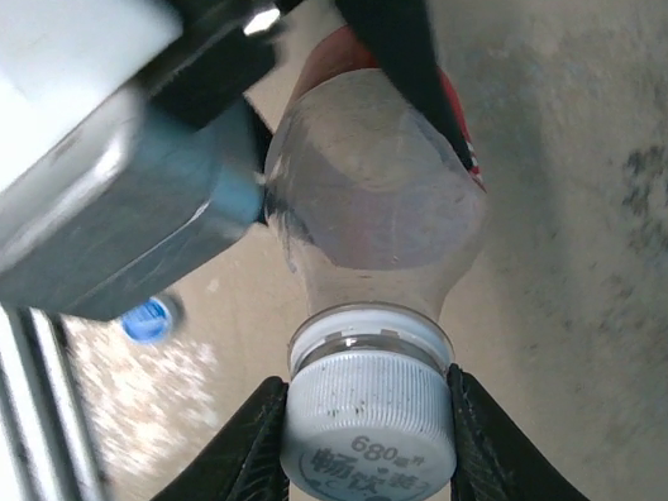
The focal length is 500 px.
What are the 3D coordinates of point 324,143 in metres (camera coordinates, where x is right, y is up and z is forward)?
(-0.002, 0.027, 0.125)

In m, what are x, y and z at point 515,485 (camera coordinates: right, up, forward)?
(0.021, -0.027, 0.057)

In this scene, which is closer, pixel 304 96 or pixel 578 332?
pixel 304 96

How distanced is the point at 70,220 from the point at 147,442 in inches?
11.28

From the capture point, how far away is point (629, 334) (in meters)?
0.335

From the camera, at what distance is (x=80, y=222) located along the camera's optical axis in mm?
63

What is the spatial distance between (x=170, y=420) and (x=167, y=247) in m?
0.272

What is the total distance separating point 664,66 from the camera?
32.6 centimetres

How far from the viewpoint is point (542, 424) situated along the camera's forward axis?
0.333 m

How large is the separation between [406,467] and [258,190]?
5.2 cm

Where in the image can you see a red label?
(451,91)

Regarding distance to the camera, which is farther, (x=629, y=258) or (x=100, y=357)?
(x=629, y=258)

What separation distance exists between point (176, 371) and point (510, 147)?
255 mm

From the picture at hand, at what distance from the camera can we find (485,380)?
32.8 centimetres

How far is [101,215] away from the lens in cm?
6.3

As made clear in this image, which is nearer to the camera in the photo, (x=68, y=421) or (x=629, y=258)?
(x=68, y=421)

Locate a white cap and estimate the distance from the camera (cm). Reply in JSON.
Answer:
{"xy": [367, 416], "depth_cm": 7.9}

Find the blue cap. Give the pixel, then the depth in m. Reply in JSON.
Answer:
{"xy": [147, 319], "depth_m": 0.291}

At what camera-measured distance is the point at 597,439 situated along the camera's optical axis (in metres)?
0.338

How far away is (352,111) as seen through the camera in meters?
0.127
